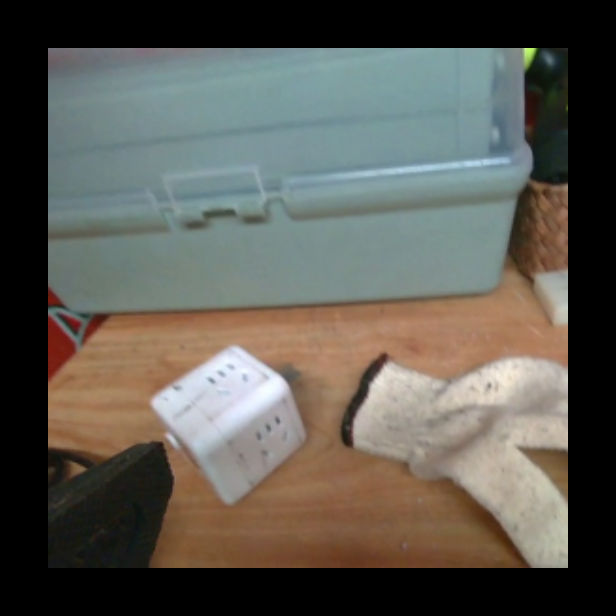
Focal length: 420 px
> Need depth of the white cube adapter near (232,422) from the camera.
approximately 21.0 centimeters
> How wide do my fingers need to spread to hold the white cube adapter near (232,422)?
approximately 5.8 centimeters
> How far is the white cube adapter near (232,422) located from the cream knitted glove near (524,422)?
approximately 14.3 centimeters
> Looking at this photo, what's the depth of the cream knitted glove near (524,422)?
approximately 20.3 centimeters
